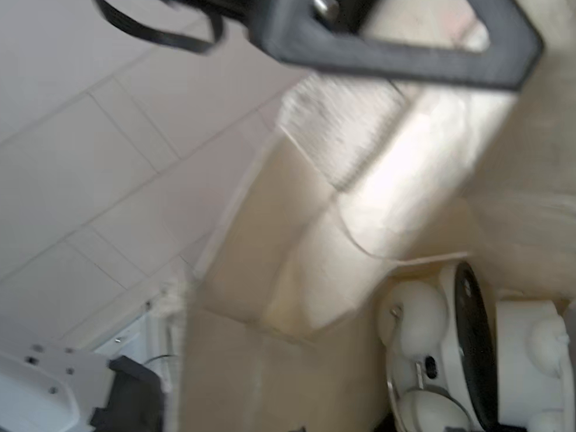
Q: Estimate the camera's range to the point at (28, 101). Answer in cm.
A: Around 58.2 centimeters
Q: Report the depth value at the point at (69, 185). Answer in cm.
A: Around 63.9 centimeters
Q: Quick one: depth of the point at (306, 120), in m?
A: Around 0.134 meters
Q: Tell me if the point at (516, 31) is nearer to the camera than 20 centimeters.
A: Yep
